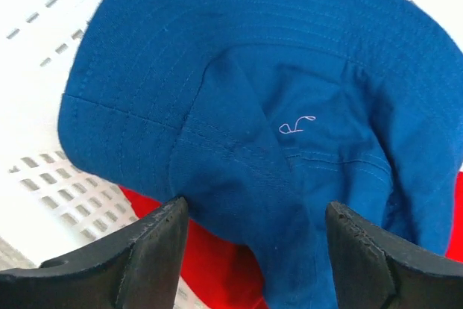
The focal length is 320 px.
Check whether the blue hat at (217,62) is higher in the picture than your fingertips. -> yes
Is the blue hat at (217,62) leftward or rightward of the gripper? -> left
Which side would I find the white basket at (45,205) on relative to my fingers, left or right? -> left
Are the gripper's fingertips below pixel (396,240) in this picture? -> no
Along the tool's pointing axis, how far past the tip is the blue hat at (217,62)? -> 5.3 centimetres
